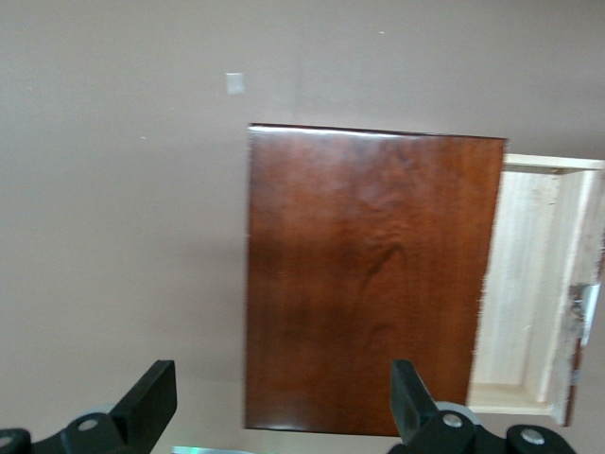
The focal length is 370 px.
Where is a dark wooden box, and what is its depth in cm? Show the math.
Position in the image: (372, 274)
Edge pixels: (359, 434), (377, 131)
Apparent size = √((377 − 359)² + (434 − 131)²) = 304 px
Real size ≈ 33.9 cm
Depth = focal length × real size ÷ apparent size = 370 × 33.9 ÷ 304 = 41.3 cm
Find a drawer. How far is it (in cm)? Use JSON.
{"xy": [529, 283], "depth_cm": 48.2}
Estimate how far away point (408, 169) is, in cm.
36.7
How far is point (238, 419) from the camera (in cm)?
65.9
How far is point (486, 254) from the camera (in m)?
0.380
